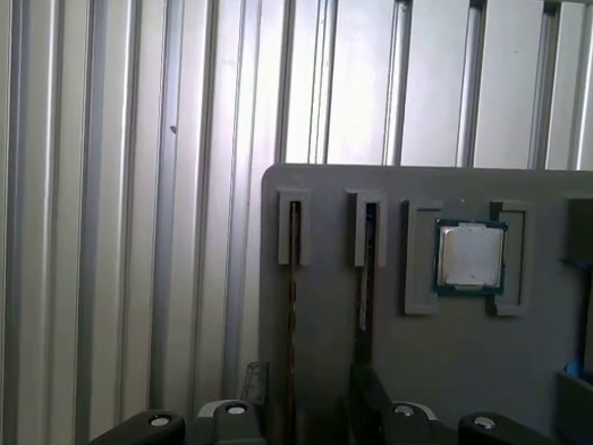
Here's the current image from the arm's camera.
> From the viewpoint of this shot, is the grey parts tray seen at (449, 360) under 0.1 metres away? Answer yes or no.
no
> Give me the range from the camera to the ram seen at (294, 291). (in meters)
0.231 metres
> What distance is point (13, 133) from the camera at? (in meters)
0.232 metres
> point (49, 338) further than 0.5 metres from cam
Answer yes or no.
no
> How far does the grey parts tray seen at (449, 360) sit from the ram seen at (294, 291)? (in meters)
0.091 metres
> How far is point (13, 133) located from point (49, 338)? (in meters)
0.112 metres
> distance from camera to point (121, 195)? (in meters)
0.235 metres
